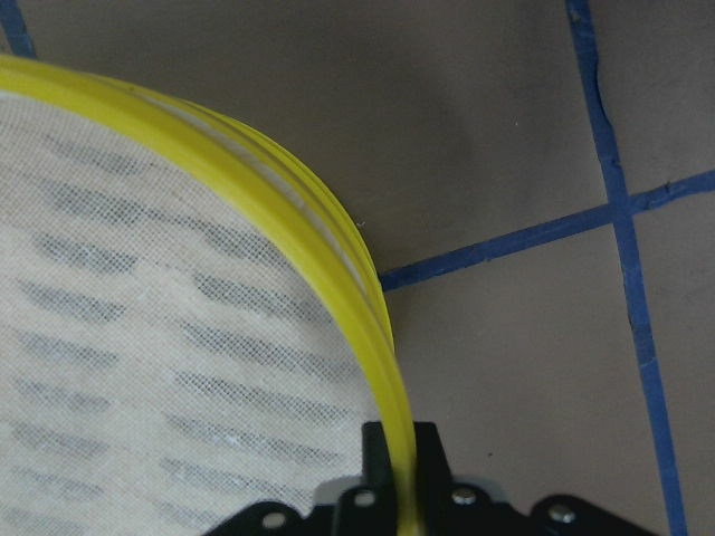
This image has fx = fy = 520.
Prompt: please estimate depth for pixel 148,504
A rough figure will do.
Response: 17 centimeters

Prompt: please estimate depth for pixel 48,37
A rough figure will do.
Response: 23 centimeters

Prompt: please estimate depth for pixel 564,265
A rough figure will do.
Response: 26 centimeters

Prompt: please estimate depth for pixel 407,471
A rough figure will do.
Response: 14 centimeters

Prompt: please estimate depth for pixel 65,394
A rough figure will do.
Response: 16 centimeters

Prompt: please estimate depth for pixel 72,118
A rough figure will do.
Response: 14 centimeters

